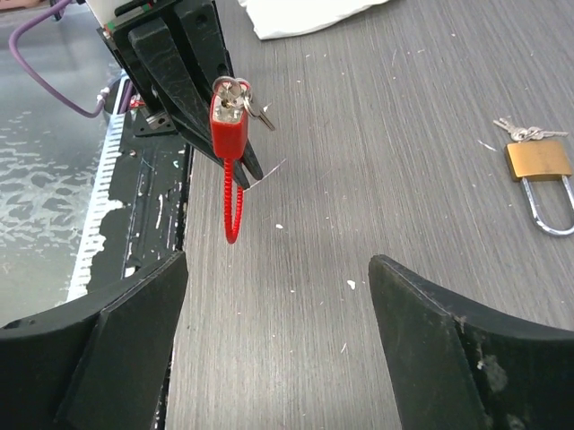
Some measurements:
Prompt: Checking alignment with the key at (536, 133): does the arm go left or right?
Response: Right

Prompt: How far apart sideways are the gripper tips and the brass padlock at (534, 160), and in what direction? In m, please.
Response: 0.284 m right

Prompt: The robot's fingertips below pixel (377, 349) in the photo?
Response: No

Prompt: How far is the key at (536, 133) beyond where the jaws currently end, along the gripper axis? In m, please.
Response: 0.264 m

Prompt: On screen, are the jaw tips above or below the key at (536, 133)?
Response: Below

